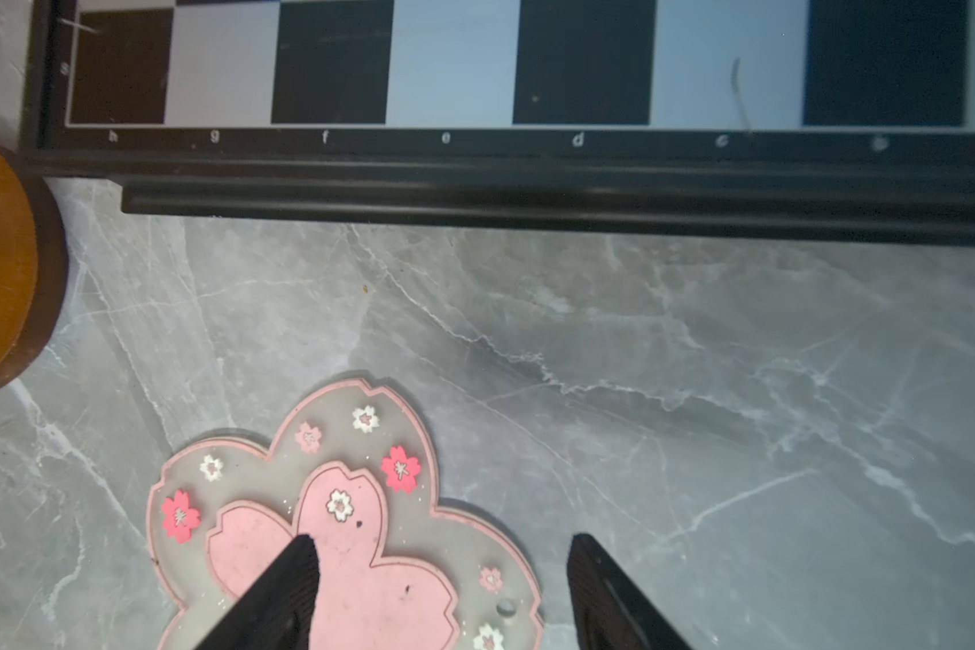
left or right the checkered board at (766, 65) - Right.
estimated depth of the checkered board at (766, 65) - 98 mm.
the checkered board at (766, 65) height off gripper centerline, wrist view - Up 101 mm.
